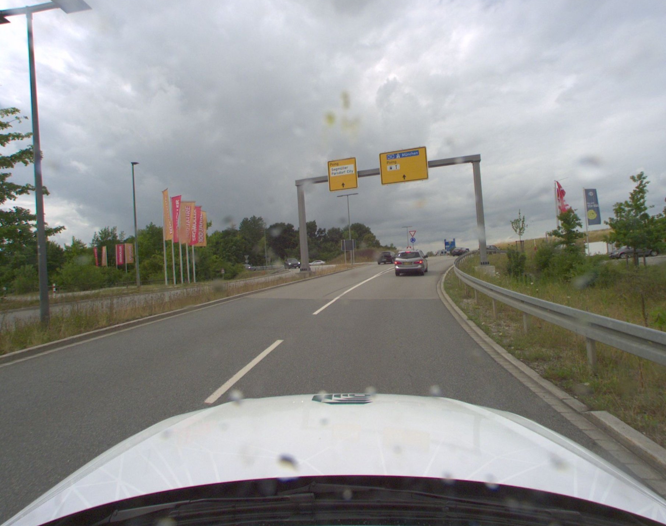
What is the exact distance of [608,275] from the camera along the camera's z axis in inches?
819

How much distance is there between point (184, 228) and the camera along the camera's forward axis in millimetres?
34048

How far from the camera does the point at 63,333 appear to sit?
23.4ft

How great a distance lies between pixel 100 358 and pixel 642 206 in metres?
23.5

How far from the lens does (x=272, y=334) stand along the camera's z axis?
7324 millimetres

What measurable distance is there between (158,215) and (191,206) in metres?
5.12

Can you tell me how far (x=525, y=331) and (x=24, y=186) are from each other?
23075mm

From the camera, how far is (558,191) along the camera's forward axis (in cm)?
3381

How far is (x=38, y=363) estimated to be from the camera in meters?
5.43

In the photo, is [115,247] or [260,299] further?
[115,247]

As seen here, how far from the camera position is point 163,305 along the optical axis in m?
10.4

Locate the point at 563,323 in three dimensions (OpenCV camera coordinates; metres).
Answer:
(3.16, 0.82, 4.86)

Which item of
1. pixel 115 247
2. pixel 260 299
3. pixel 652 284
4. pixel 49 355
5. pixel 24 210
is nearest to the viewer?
pixel 49 355

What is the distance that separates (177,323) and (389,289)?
8982mm

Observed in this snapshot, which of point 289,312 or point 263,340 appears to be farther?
point 289,312

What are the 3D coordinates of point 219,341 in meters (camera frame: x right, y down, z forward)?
(-2.12, 1.44, 6.72)

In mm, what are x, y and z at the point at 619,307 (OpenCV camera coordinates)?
(13002, 1962, 16100)

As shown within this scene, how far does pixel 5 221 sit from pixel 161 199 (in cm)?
1203

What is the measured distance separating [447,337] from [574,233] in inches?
1106

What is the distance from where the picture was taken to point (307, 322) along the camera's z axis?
334 inches

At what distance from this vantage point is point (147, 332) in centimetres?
763

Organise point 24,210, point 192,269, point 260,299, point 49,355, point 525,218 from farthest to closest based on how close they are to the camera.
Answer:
point 192,269 → point 525,218 → point 24,210 → point 260,299 → point 49,355

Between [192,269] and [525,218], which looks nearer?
[525,218]
